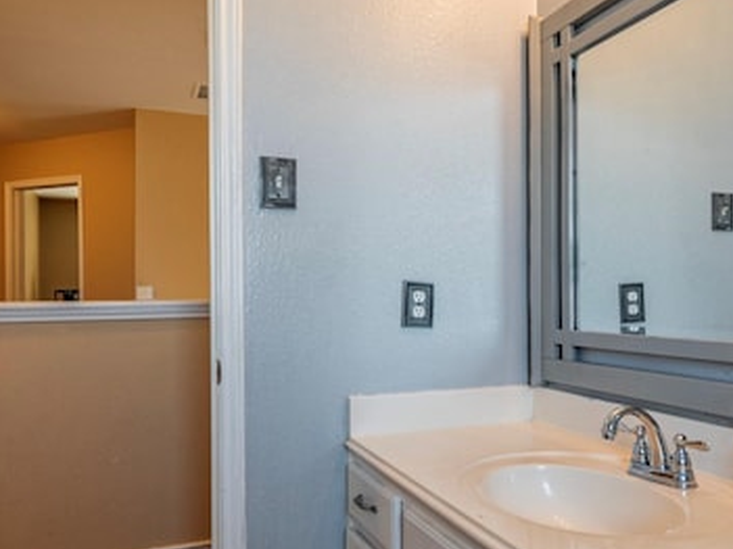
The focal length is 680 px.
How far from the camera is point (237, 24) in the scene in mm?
1574

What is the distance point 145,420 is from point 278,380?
4.41ft

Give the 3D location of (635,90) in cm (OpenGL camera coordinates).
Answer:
(61, 41, -149)

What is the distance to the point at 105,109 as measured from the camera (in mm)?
4683

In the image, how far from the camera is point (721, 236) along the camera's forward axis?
1.27 metres

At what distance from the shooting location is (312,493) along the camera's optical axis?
63.6 inches

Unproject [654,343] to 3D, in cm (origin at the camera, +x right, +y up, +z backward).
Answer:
(59, -14, -134)

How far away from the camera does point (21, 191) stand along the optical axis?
229 inches

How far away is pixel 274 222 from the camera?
159 centimetres

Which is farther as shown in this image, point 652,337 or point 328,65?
point 328,65

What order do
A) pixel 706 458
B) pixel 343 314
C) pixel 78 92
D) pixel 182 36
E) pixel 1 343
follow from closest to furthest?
pixel 706 458
pixel 343 314
pixel 1 343
pixel 182 36
pixel 78 92

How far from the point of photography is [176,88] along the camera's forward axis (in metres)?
4.17

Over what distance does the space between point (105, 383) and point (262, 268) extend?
1.39 m

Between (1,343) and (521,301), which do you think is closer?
(521,301)

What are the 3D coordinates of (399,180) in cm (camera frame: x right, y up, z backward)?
(9, 23, -168)

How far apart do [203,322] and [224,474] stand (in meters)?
1.31

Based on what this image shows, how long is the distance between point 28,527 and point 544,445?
6.68 feet

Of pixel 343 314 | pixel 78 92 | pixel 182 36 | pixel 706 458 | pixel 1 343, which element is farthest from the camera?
pixel 78 92

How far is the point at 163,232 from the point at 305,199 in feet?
11.2

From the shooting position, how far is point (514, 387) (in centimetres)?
175

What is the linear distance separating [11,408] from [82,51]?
1847 millimetres

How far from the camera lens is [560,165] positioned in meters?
1.65
